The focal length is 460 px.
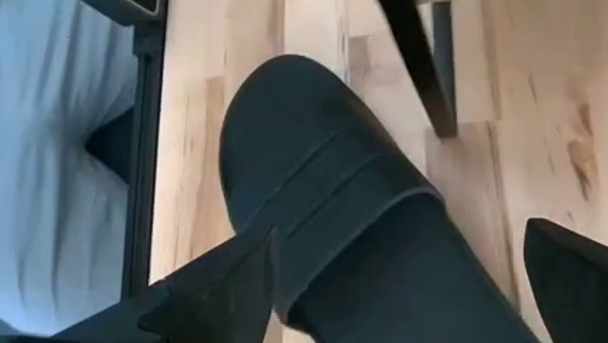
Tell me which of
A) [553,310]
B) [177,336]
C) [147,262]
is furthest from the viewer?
[147,262]

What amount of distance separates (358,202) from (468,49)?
120 millimetres

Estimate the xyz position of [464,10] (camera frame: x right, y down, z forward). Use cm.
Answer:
(9.4, -9.4, 25.7)

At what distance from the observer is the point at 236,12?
1.050 ft

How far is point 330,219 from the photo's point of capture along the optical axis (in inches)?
8.06

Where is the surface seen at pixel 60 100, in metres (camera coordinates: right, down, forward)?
(-0.246, -0.073, 0.504)

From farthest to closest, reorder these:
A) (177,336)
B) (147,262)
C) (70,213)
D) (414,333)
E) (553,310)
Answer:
(70,213), (147,262), (414,333), (553,310), (177,336)

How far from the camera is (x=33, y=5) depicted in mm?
503

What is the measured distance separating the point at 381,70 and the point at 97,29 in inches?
13.80

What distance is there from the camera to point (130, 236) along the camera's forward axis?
0.321m

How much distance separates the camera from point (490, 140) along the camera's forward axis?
24.0 centimetres

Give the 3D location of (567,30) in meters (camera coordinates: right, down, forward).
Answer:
(0.143, -0.077, 0.233)

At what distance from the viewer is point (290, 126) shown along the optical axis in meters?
0.236

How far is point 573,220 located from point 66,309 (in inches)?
17.64

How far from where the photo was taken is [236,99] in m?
0.272

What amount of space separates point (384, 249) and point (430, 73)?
91 millimetres

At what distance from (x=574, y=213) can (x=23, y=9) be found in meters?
0.544

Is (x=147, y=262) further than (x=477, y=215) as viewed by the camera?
Yes

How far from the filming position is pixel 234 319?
0.267 ft

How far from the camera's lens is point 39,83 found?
1.638 ft

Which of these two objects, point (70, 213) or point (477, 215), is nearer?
point (477, 215)

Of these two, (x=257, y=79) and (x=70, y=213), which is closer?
(x=257, y=79)

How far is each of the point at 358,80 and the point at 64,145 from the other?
0.356m
